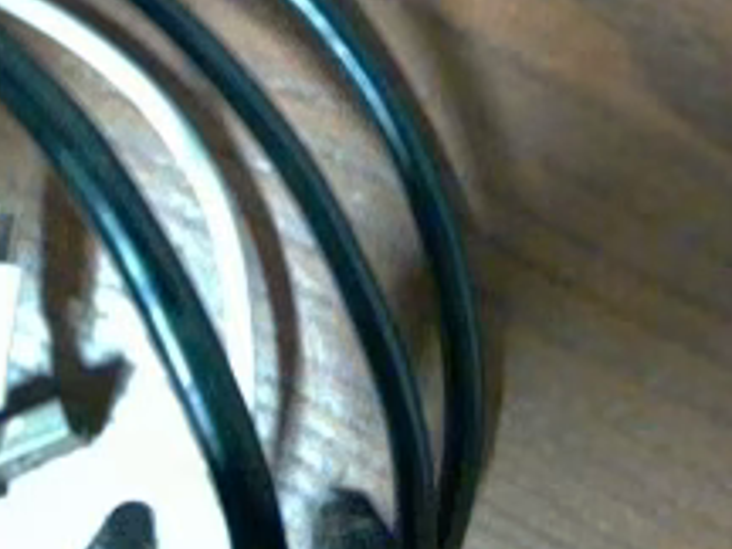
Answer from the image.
Seen from the camera, pixel column 665, row 160 lies at a depth of 5.2 inches.
Relative to the camera, pixel column 266, row 116 sits at a depth of 5.1 inches.
Along the camera's viewing axis, pixel column 581, row 208 is 5.2 inches out.
The camera sees pixel column 560, row 140 at a depth of 5.2 inches.
Pixel column 621, row 455 is at a depth of 5.3 inches.
